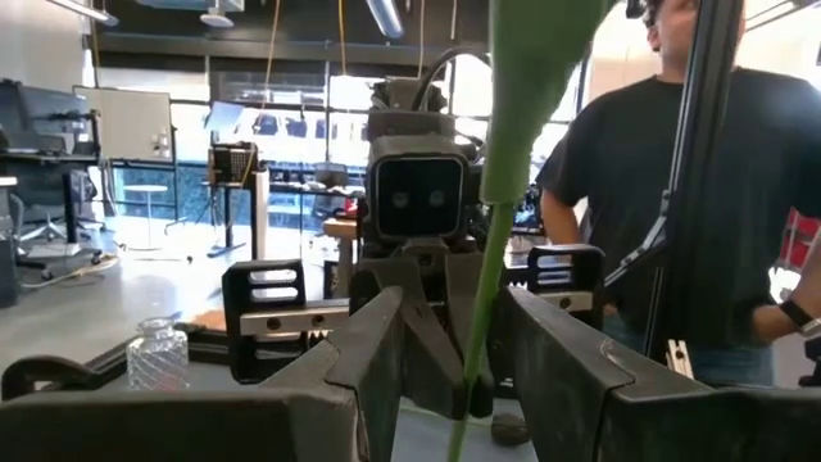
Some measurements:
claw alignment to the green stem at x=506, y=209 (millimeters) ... right: 9 / up: 30
